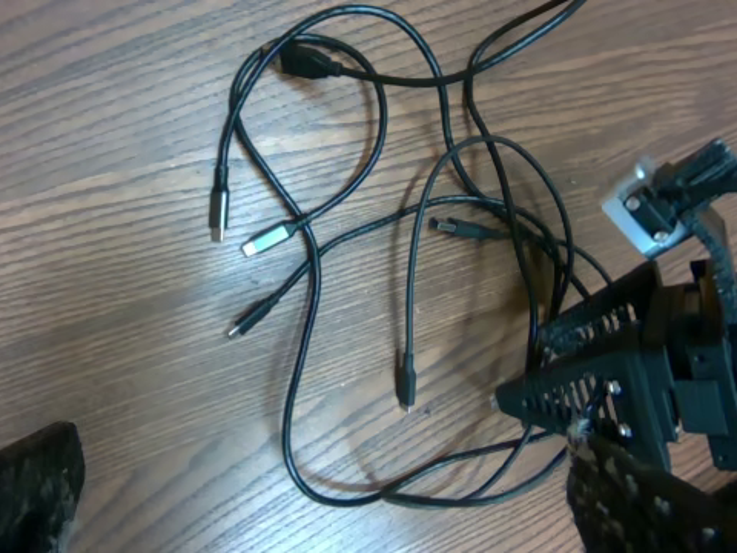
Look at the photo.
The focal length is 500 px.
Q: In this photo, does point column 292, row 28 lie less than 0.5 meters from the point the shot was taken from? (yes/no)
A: Yes
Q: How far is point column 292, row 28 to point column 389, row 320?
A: 0.190 meters
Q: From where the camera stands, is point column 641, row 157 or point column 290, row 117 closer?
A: Point column 290, row 117
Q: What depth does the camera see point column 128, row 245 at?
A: 0.271 meters
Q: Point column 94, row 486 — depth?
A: 0.270 meters
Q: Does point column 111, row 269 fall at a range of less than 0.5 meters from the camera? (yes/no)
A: Yes
